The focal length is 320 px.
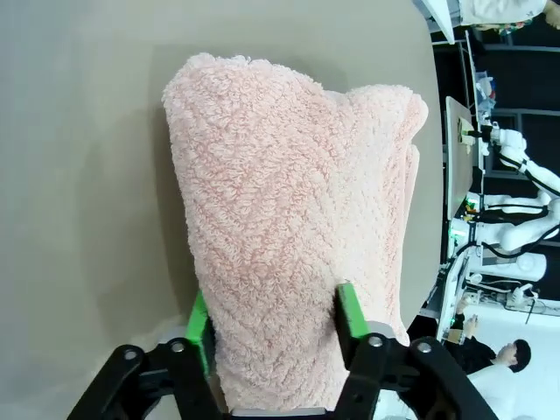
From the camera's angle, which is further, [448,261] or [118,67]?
[448,261]

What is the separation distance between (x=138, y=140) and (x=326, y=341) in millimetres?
122

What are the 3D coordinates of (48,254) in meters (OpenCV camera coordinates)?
(-0.090, 0.015, 0.100)

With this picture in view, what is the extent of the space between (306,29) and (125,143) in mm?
170

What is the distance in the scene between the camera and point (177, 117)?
4.19 inches

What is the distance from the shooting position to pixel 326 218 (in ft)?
0.420

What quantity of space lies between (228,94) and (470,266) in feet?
9.119

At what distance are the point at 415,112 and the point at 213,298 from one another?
0.175 m

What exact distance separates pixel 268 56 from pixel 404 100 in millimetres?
92

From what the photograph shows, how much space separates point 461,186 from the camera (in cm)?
159.4

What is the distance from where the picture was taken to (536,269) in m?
2.244

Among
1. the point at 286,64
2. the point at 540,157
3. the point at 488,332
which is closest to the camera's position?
the point at 286,64

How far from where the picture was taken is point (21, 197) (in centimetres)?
9.0

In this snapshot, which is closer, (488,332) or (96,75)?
(96,75)

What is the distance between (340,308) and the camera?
126mm

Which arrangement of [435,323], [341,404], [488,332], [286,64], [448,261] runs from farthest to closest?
1. [488,332]
2. [435,323]
3. [448,261]
4. [286,64]
5. [341,404]

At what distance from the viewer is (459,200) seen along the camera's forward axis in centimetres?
159.1

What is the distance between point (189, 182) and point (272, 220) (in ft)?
0.108

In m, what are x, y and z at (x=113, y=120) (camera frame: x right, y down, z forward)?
(-0.070, -0.040, 0.117)

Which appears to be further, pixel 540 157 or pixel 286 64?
pixel 540 157

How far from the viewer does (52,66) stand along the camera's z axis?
0.302 ft

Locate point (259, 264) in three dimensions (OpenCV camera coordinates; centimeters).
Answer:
(-0.7, 1.8, 11.6)

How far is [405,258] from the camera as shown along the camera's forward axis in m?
0.446
